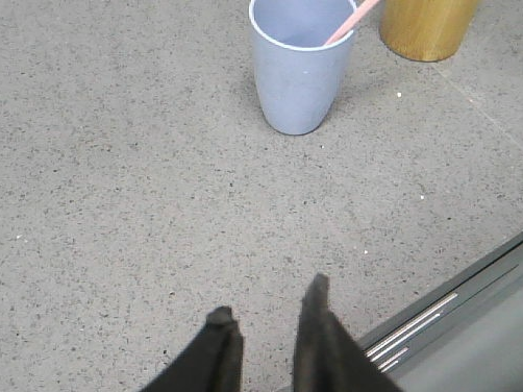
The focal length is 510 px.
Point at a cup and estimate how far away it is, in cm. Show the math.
Location: (299, 73)
Endpoints: (254, 67), (345, 67)
Size in pixels = 345 - 254 = 91 px
Real size ≈ 6.7 cm
Depth = focal length × real size / size in pixels = 510 × 6.7 / 91 = 37.5 cm
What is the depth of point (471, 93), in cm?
47.7
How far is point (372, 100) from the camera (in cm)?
46.9
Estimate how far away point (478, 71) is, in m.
0.49
